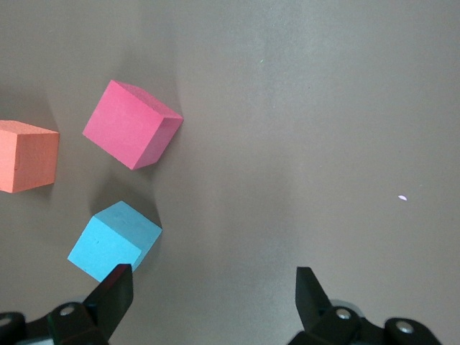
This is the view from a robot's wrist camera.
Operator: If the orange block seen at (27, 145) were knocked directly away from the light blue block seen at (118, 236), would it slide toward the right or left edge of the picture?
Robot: left
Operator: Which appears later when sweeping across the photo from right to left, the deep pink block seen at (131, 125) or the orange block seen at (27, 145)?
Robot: the orange block
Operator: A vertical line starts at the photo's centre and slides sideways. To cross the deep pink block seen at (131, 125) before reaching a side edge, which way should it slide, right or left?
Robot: left
